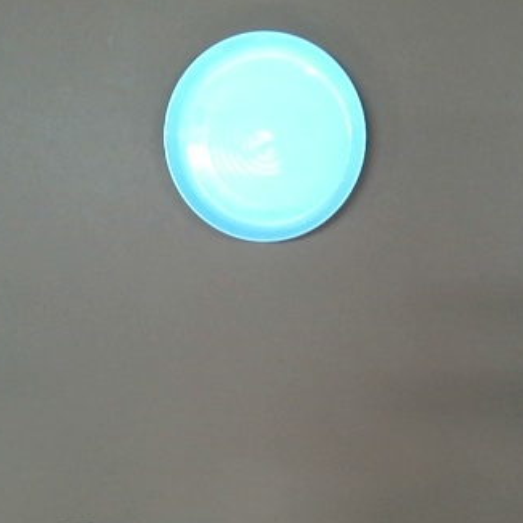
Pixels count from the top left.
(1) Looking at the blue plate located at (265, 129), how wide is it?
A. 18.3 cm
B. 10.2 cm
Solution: A.
